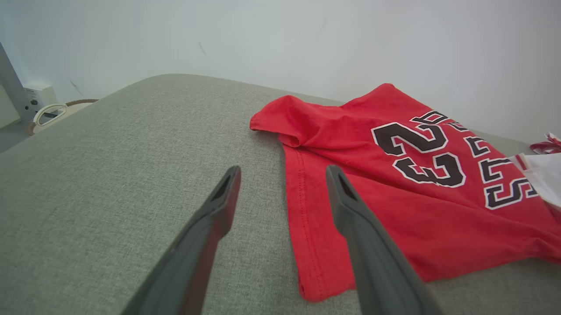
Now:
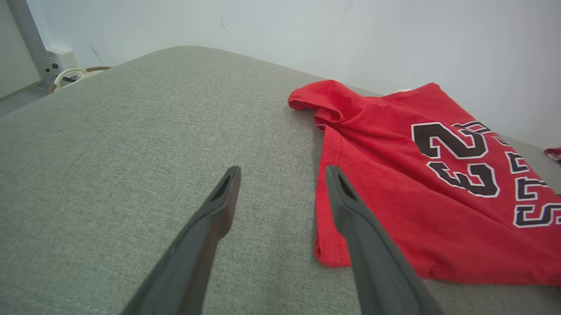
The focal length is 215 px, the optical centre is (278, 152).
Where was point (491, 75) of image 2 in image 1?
[468, 76]
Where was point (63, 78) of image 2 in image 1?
[43, 115]
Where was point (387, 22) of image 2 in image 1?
[362, 35]
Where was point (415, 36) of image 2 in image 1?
[390, 46]
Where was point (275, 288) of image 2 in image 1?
out of view
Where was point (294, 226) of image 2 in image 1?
[283, 266]
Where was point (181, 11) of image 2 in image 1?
[158, 39]
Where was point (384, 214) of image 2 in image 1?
hidden
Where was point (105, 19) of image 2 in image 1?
[83, 52]
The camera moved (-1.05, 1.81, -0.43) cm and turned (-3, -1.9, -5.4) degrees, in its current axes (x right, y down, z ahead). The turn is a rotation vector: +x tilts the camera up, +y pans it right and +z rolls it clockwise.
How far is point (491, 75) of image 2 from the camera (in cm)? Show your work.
Match in image 1: (468, 76)
Lens distortion: too large to triangulate
Estimated depth ≈ 51.0 cm
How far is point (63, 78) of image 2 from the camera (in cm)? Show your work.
Match in image 1: (43, 115)
Lens distortion: too large to triangulate
Estimated depth ≈ 56.5 cm
